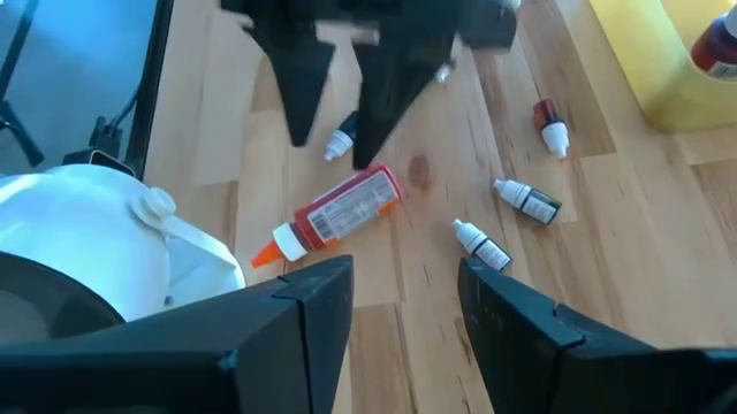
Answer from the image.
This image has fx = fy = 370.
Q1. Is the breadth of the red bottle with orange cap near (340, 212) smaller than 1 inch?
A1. No.

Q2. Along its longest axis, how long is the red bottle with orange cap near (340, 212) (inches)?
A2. Roughly 5.0 inches.

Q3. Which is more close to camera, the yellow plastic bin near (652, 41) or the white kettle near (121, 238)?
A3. The white kettle.

